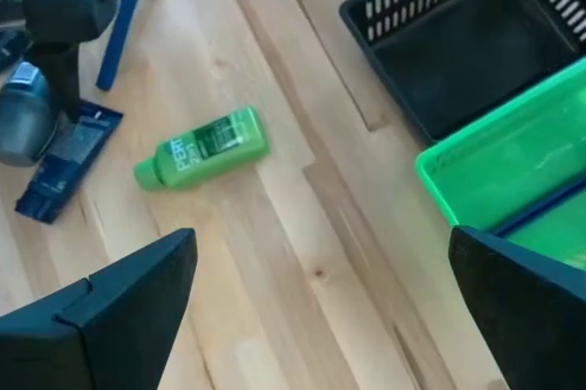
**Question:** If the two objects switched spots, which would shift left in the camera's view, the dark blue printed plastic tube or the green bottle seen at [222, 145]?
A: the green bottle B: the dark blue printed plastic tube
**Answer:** A

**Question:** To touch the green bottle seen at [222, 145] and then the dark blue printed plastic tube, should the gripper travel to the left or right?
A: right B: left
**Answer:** B

